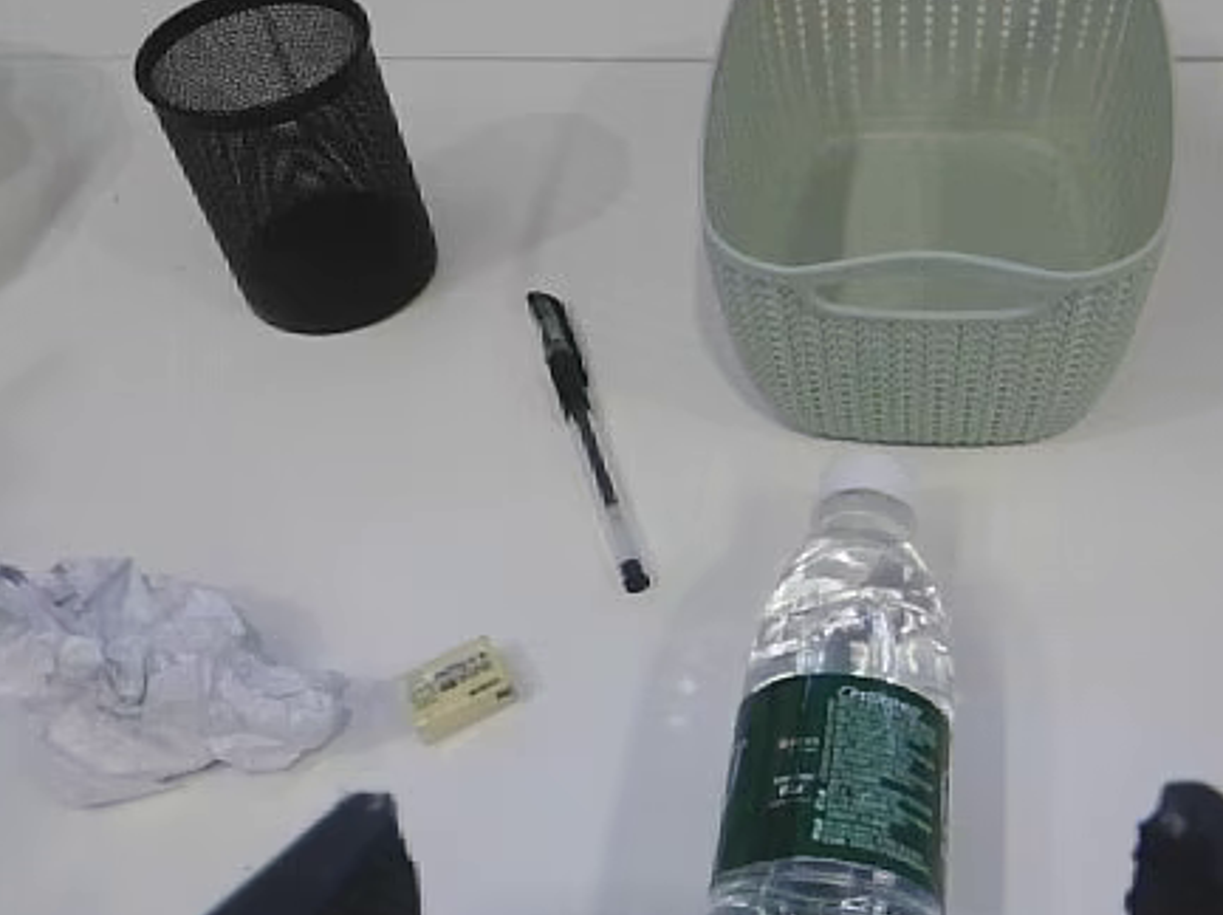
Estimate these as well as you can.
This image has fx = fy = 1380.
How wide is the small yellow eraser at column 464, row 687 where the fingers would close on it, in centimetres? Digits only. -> 3.1
